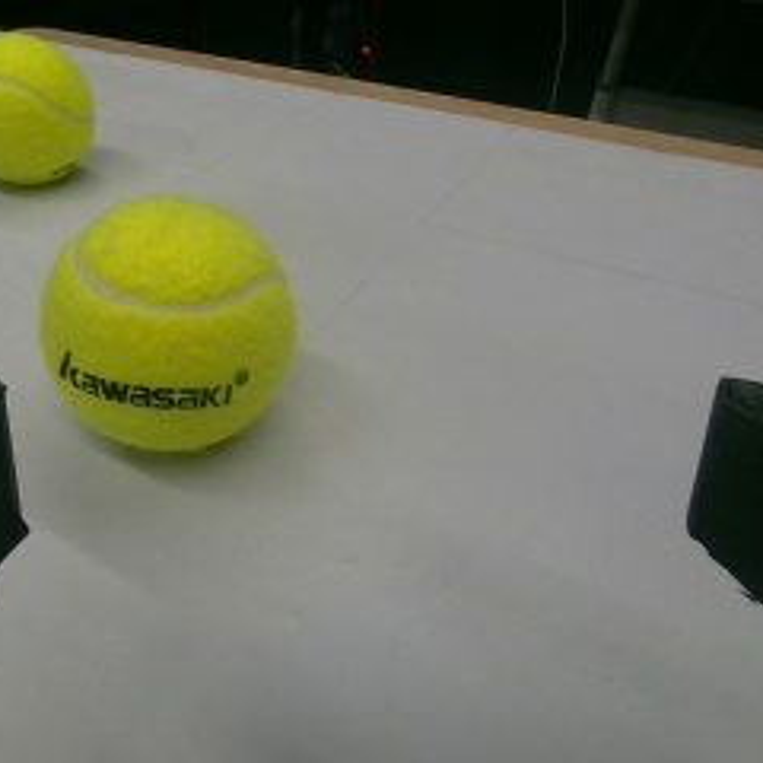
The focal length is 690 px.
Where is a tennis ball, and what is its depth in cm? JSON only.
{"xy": [166, 294], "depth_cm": 15.7}
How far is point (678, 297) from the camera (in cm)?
26.1
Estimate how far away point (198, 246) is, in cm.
16.2
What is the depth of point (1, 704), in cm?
13.7
